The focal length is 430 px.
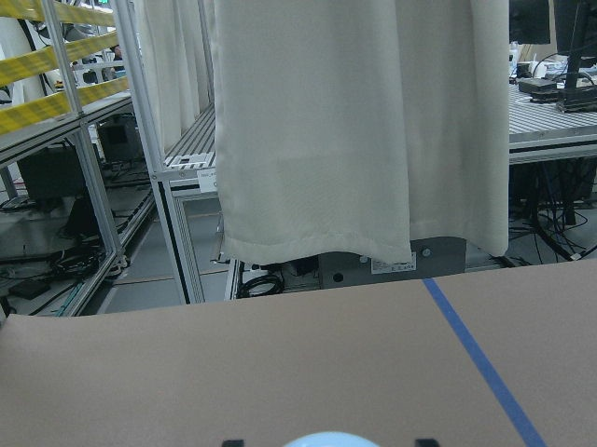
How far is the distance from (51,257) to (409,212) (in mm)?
1939

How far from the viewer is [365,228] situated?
3.241 feet

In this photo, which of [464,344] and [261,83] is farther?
[261,83]

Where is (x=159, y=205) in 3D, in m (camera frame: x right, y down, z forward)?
(-0.309, -0.045, 0.966)

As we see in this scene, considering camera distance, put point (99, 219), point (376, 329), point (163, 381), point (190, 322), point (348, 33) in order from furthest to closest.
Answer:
point (99, 219)
point (348, 33)
point (190, 322)
point (376, 329)
point (163, 381)

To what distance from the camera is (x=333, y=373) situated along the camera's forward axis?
0.971 ft

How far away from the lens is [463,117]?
0.911 m

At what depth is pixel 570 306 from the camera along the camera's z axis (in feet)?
1.104

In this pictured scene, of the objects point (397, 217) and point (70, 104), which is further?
point (70, 104)

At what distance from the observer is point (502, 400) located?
0.856 ft

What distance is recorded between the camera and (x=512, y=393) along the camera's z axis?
0.265m

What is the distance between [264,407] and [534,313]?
21.7 centimetres

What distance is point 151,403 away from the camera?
28.7 cm

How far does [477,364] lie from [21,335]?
36.1 cm

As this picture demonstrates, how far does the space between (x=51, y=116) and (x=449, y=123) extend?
162.4cm

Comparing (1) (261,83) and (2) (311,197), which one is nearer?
(1) (261,83)

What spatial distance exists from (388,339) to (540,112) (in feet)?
3.584

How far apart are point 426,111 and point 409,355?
0.725 meters

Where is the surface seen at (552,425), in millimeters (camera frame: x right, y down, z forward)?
(143, 113, 242)

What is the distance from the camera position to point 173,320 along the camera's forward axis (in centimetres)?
36.9

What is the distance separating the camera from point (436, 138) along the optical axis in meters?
0.944

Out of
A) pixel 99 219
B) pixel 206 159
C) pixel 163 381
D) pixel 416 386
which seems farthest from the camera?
pixel 99 219

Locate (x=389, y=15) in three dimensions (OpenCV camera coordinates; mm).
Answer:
(167, -386, 794)
